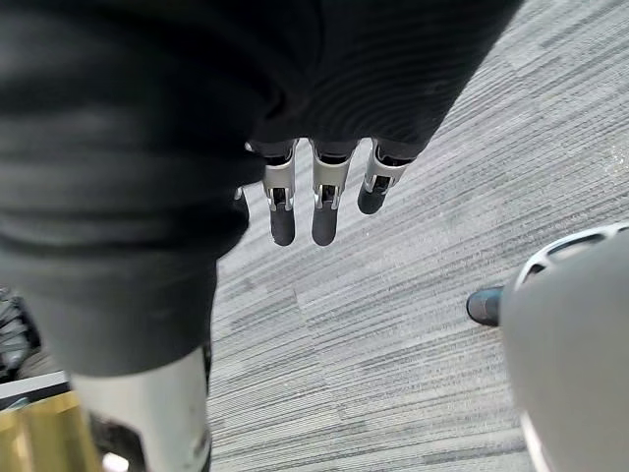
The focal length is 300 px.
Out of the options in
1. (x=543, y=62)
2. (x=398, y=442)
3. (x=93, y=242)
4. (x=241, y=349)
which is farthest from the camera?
(x=241, y=349)

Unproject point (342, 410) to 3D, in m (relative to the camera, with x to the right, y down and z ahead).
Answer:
(0.068, 0.307, 0.559)

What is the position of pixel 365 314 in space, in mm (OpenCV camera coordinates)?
(108, 121, 545)

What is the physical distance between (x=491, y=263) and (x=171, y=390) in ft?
1.641

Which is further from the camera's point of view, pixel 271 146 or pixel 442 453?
pixel 442 453

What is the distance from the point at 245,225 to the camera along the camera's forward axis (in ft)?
0.209

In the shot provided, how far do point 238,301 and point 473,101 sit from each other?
0.610 m

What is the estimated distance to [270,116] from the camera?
0.066m

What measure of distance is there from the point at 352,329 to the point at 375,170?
470 mm

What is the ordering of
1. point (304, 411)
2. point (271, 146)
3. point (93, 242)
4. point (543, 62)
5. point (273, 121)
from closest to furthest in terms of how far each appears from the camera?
point (93, 242)
point (273, 121)
point (271, 146)
point (543, 62)
point (304, 411)

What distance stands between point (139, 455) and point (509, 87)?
1.974 ft

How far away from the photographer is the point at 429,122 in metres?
0.079

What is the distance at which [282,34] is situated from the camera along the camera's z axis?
46 mm

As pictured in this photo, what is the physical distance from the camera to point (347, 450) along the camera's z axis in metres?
0.551

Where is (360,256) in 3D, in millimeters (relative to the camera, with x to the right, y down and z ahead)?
(101, 14, 556)

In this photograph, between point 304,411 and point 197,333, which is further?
point 304,411

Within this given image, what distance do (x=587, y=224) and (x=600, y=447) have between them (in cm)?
38.9

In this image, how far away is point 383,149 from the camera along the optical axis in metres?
0.107

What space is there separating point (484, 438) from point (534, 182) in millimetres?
391

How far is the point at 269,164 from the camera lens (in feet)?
0.371

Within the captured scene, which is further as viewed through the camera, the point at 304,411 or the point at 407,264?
the point at 304,411

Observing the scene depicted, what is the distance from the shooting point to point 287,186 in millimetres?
136

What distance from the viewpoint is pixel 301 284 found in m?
0.618
